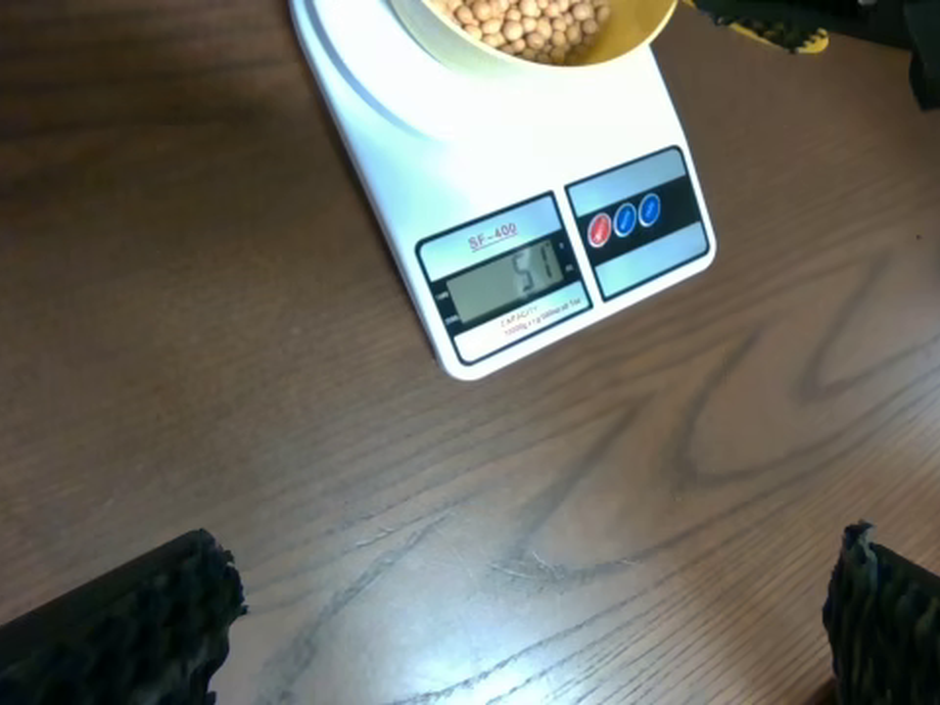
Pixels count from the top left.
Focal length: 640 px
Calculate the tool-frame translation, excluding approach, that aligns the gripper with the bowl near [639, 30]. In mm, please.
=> 38 right, 76 up
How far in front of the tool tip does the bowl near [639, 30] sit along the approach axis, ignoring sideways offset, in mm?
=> 197
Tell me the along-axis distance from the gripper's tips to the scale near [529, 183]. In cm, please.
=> 20.8
